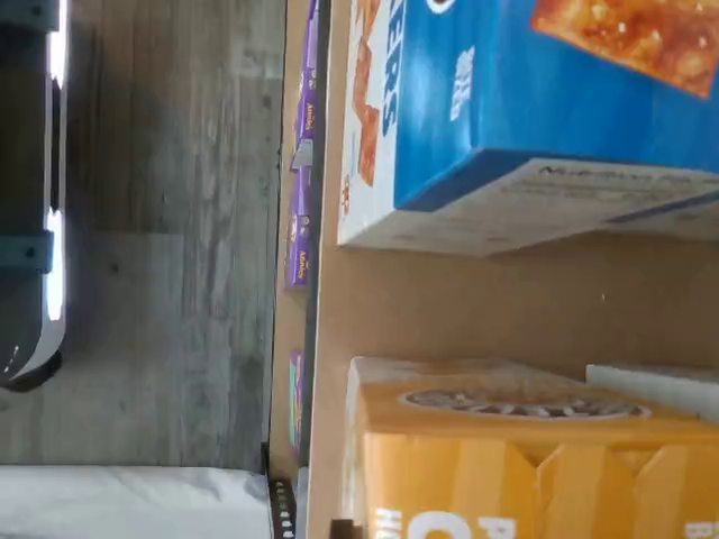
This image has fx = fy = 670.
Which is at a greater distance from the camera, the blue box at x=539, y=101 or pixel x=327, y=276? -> pixel x=327, y=276
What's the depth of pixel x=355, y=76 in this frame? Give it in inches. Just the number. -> 11.4
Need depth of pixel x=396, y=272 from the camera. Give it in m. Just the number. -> 0.331
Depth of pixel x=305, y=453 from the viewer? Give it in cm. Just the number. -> 34.8
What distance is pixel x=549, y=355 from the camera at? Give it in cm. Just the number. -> 34.4
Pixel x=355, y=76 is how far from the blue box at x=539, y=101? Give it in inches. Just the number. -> 7.2
